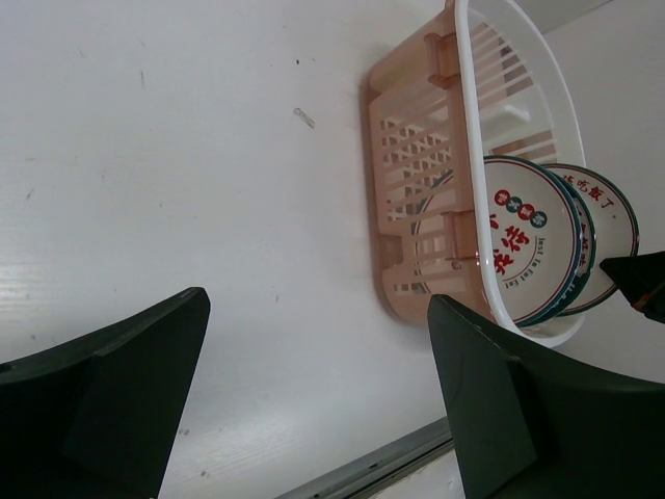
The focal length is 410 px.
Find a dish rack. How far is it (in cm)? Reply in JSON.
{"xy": [470, 88], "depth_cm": 38.1}
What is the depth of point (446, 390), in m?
0.127
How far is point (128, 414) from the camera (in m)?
0.094
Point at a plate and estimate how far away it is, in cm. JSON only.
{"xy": [615, 220], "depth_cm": 48.4}
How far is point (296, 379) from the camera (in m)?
0.407
